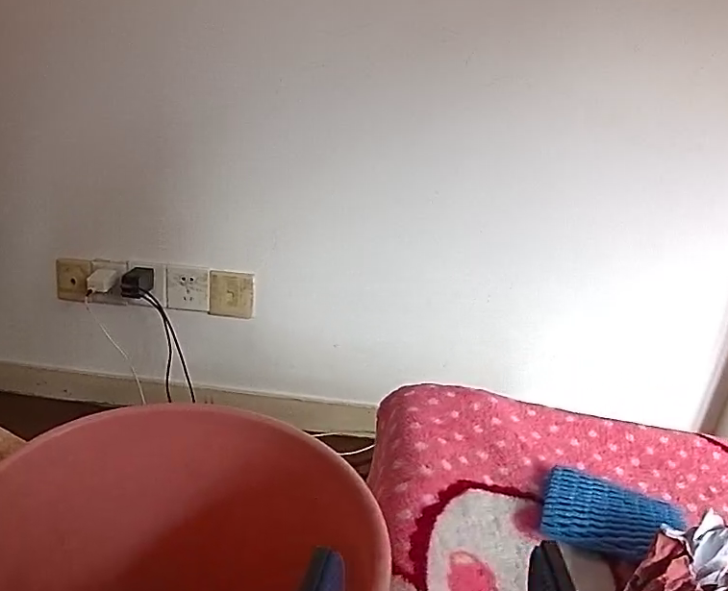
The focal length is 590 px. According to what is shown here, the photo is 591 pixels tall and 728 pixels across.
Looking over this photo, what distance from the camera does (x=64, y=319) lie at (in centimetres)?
115.5

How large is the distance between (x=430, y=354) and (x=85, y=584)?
0.859 m

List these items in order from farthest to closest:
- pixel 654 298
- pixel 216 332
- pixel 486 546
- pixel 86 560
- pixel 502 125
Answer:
pixel 216 332
pixel 654 298
pixel 502 125
pixel 86 560
pixel 486 546

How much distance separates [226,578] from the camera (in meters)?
0.342

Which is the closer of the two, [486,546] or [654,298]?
[486,546]

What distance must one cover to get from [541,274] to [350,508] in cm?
83.0

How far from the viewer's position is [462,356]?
1105 mm

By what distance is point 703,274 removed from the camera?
38.81 inches

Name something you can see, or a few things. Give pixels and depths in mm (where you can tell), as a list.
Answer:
- blue foam net sleeve (601, 514)
- pink plastic basin (145, 535): 334 mm

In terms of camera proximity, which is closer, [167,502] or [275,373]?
[167,502]

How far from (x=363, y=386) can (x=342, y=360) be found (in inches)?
2.65

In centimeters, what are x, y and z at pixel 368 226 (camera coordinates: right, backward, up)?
(0.7, -103.1, 12.1)

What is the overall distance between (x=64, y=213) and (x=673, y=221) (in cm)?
114.4

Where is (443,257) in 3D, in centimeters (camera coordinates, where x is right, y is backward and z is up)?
(13.8, -103.7, 6.9)

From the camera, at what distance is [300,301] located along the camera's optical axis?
1094mm

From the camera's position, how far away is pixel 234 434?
0.331m

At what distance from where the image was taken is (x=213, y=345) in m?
1.144

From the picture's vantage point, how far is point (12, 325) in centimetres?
117.5
